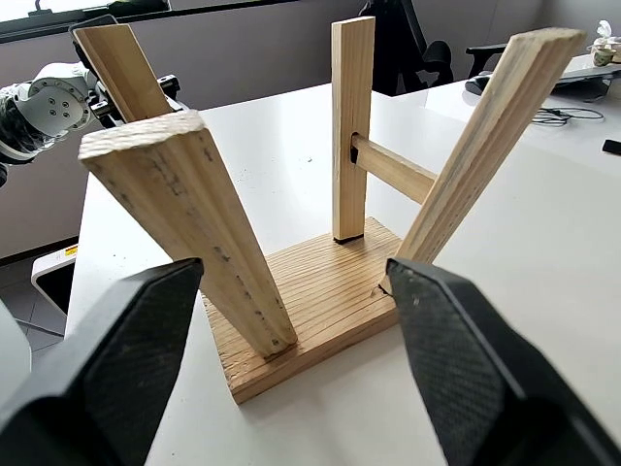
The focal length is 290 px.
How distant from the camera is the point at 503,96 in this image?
127 millimetres

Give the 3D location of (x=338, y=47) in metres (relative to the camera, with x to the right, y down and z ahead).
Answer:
(0.024, -0.146, 0.213)

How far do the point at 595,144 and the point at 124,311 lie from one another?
72.6 centimetres

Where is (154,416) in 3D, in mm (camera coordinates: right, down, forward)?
(-37, 41, 73)

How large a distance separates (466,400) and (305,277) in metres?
0.245

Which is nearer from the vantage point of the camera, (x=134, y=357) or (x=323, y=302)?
(x=134, y=357)

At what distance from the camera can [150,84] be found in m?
0.237

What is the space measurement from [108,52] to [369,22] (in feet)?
0.618

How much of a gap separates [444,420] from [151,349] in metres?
0.071

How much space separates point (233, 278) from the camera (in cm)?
16.1

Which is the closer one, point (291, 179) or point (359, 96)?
point (359, 96)

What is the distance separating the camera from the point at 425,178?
0.194m

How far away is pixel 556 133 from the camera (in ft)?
1.796

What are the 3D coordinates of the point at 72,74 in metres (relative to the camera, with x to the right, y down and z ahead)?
(-0.237, -0.179, 0.297)

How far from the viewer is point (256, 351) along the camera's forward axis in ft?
0.755

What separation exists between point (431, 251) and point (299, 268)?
144 millimetres

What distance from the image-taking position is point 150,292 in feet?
0.235

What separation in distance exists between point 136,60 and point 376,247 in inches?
10.69

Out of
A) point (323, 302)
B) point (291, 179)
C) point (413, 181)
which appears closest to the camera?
point (413, 181)

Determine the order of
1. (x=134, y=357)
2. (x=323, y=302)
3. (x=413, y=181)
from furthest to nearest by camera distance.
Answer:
(x=323, y=302), (x=413, y=181), (x=134, y=357)

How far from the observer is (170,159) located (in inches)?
3.99

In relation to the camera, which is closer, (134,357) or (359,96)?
(134,357)

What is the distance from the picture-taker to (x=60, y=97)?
0.988 feet
